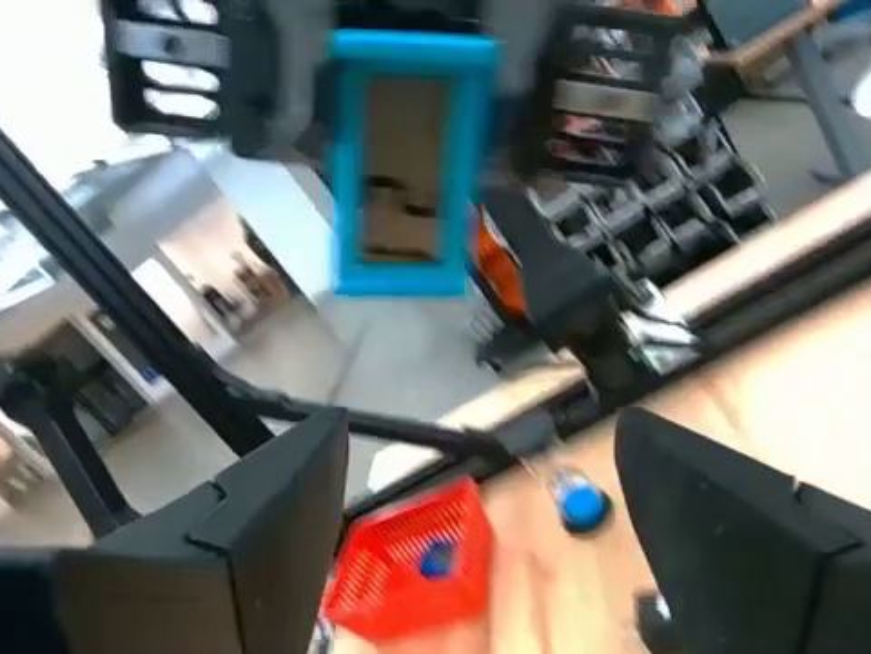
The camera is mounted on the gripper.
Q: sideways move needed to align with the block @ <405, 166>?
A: 1.5 cm left
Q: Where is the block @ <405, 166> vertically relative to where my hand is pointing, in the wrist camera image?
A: 4.3 cm up
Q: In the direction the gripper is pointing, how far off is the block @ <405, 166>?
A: approx. 5.6 cm
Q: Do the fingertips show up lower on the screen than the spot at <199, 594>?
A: no
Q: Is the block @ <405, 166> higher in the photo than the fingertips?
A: yes
